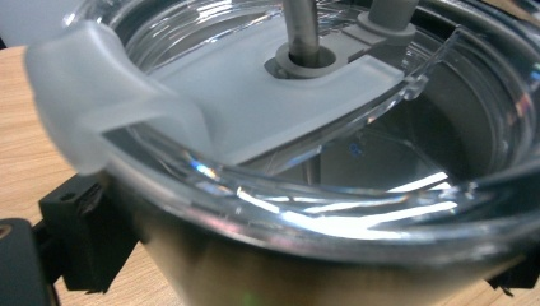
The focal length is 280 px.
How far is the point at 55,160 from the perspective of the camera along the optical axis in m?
0.231

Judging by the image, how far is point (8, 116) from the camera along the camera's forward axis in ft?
0.865

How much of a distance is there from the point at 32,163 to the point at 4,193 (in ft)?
0.095

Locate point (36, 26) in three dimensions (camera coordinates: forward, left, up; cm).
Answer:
(134.8, 114.8, 62.4)

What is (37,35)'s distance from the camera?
1380mm

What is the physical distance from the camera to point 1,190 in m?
0.209

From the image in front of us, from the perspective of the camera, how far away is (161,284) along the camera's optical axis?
0.170 m

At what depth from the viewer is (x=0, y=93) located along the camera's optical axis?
0.935ft

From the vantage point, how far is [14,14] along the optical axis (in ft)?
4.211

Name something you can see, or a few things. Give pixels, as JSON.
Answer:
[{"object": "clear plastic lid", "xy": [306, 158]}]

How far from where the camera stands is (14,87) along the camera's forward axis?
29.4cm

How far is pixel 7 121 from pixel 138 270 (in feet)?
0.693

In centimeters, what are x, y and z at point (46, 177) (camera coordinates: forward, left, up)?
(21.9, 17.9, -2.0)
